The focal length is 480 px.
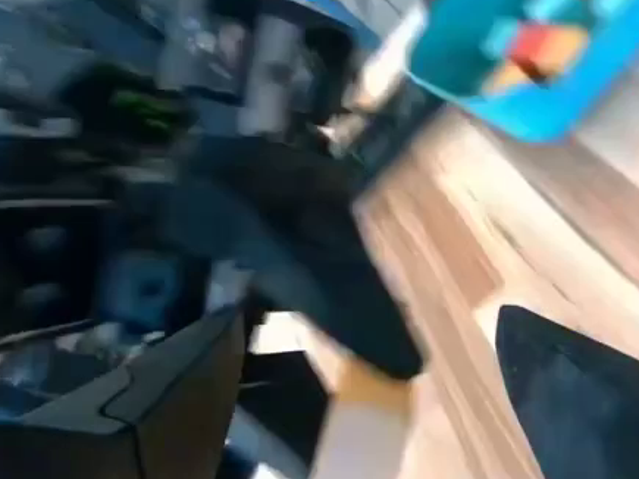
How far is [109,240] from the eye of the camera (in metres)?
0.15

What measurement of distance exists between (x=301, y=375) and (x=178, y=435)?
8.9 centimetres

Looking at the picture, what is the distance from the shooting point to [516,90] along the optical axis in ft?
0.96

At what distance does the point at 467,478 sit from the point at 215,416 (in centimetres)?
26.2

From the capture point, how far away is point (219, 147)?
12.8 cm

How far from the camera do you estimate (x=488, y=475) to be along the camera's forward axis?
28.2 centimetres

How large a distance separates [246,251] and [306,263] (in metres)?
0.02

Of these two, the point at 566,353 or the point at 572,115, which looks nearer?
the point at 566,353

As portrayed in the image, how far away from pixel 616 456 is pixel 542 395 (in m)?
0.02

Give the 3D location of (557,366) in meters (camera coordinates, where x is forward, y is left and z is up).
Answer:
(0.081, -0.041, -0.022)

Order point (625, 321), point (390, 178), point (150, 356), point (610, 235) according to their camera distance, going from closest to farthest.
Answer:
point (150, 356)
point (625, 321)
point (610, 235)
point (390, 178)

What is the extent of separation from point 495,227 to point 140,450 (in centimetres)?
33.6

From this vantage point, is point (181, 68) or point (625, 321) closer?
point (181, 68)

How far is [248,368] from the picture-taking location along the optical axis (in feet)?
0.49

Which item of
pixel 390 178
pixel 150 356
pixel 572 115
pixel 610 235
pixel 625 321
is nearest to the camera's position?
pixel 150 356

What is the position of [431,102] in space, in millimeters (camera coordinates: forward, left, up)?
(461, -109, 133)

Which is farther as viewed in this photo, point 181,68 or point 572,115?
point 572,115

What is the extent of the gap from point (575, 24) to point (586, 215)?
14.0 cm

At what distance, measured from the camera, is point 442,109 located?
1.528 feet

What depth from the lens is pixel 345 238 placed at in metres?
0.14

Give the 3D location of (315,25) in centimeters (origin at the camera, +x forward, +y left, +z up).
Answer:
(14.7, 0.1, 6.6)

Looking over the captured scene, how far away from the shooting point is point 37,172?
0.460 feet

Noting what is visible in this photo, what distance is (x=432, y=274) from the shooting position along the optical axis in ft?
1.27
